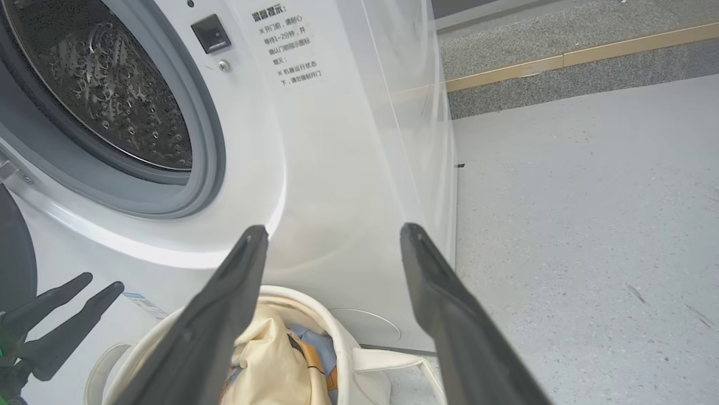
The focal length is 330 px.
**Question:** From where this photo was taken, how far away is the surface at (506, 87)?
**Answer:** 34.2 in.

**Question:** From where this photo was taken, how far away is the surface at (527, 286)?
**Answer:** 21.6 in.

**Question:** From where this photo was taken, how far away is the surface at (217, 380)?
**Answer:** 2.8 in.

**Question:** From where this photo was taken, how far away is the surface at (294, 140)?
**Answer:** 10.1 in.

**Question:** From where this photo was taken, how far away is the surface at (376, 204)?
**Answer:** 11.5 in.

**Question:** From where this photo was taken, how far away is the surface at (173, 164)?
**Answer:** 18.3 in.

